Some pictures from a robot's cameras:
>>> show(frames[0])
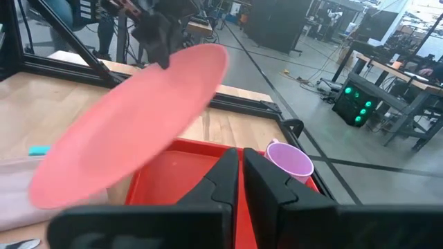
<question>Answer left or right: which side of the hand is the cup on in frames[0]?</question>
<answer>right</answer>
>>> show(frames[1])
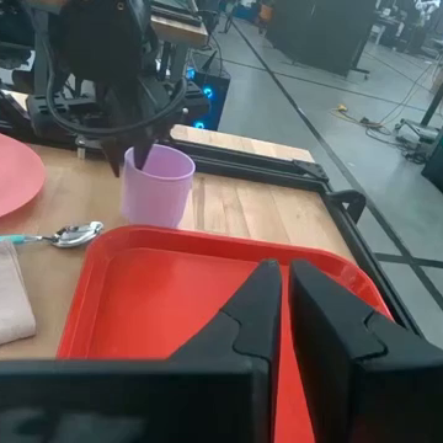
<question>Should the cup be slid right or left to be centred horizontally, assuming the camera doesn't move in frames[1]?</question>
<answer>right</answer>
